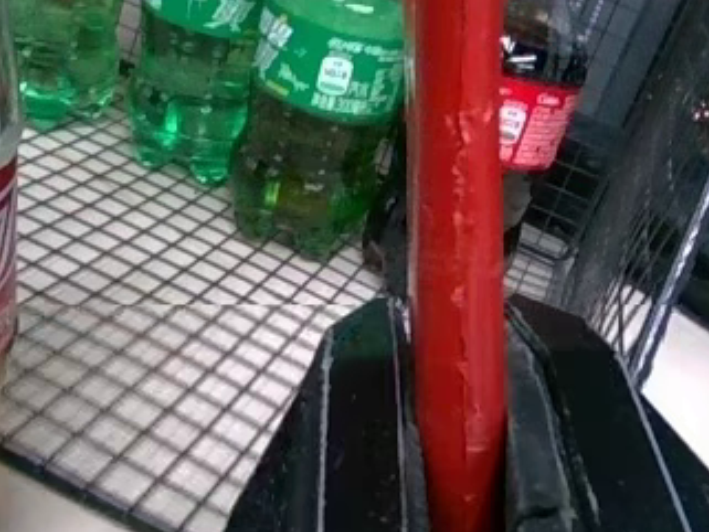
For my depth test, please say which of the point at (221, 34) and the point at (248, 371) is the farther object.
Answer: the point at (221, 34)
Work out how far the point at (559, 433) is from the point at (551, 318).
Answer: 1.7 centimetres
Does the point at (51, 438) lie beyond 40 centimetres of the camera?
Answer: no
Is the gap between the camera and the point at (168, 137) smaller than 28 centimetres?
Answer: no
Does the camera see the point at (257, 360) at a greater distance than the point at (551, 318)?
Answer: yes
